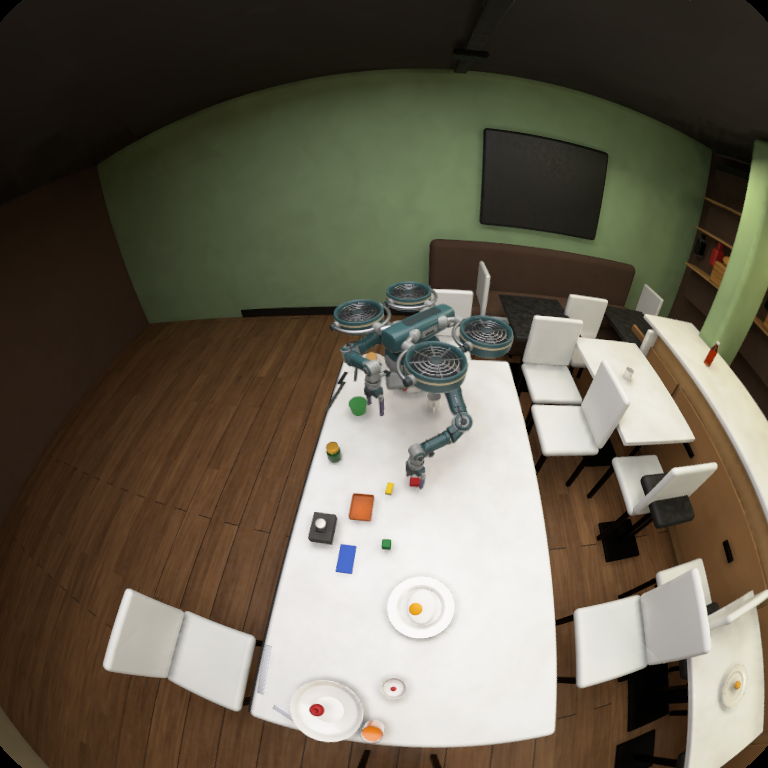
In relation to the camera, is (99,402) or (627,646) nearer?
(627,646)

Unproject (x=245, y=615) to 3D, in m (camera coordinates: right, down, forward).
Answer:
(-0.883, 1.476, 1.517)

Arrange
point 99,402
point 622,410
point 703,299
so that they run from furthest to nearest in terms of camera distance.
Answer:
point 99,402 > point 703,299 > point 622,410

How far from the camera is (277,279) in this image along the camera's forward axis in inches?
152.45

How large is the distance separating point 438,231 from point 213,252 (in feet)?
9.67

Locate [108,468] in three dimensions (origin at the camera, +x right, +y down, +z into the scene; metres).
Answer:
(-2.824, 0.866, 2.317)

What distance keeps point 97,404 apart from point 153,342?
138.2 centimetres

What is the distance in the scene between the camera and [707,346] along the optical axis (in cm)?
177.5

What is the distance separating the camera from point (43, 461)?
2.28m

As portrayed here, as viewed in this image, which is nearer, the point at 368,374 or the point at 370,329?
the point at 368,374

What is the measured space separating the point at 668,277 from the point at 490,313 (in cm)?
298.8

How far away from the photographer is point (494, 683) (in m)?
0.74

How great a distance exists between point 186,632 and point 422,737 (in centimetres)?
120.5

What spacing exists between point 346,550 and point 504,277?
3.20m

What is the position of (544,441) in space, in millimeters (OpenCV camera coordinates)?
(1042, 373, 1864)

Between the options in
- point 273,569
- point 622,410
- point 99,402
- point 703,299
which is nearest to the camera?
point 622,410

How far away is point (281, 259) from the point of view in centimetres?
367.3

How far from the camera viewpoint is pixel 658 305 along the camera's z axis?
257.5 cm

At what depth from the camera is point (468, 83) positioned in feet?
6.79

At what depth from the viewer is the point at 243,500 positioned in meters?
2.17

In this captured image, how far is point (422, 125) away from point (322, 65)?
3.882 ft

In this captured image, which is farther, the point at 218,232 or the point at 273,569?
the point at 218,232

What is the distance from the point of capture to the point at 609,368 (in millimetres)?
1687
